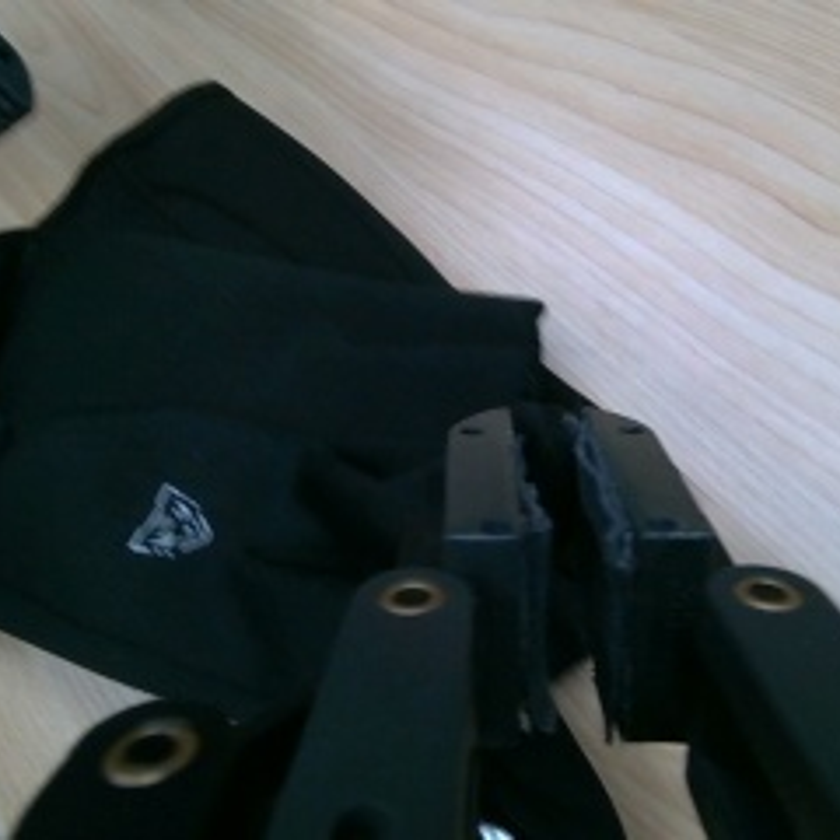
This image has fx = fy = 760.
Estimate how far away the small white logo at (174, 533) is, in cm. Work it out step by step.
Real span ≈ 1.3 cm
Edge pixels: (161, 555), (194, 501)
Apparent span = sqrt((194 - 161)^2 + (555 - 501)^2) = 63 px
Depth = focal length * real span / apparent span = 760 * 1.3 / 63 = 15.7 cm
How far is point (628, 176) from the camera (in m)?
0.203
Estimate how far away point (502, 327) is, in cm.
18.0
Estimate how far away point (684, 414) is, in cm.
17.1
